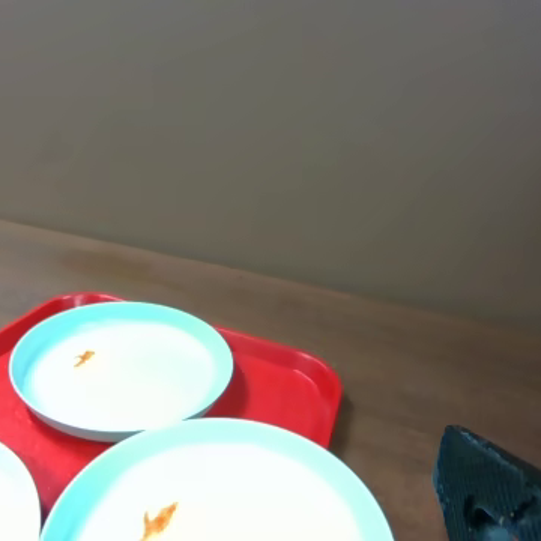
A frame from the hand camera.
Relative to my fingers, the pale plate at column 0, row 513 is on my left.
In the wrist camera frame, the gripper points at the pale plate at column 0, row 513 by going down.
